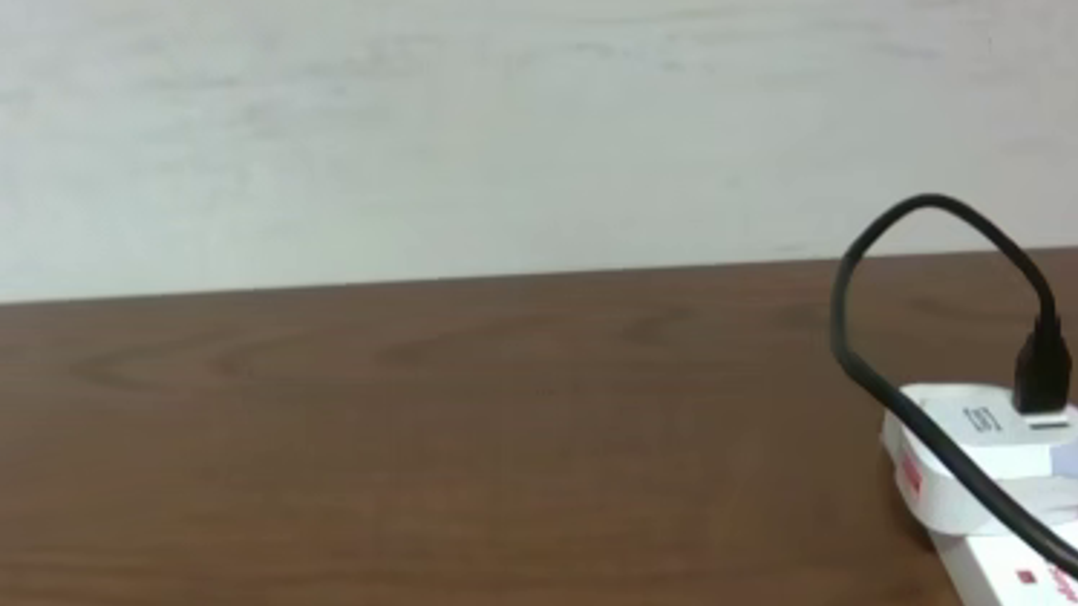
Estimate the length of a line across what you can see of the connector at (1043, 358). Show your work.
Real size ~ 3.2 cm
Opposite edges: (1043, 318), (1043, 411)
Size in the image = 411 - 318 = 93 px
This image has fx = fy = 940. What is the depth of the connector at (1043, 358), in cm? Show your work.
Depth = focal length * real size / size in the image = 940 * 3.2 / 93 = 32.3 cm
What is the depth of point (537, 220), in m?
0.598
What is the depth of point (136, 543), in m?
0.401
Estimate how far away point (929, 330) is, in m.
0.501
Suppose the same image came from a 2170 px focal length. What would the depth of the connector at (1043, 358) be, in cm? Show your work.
Depth = focal length * real size / size in the image = 2170 * 3.2 / 93 = 74.7 cm
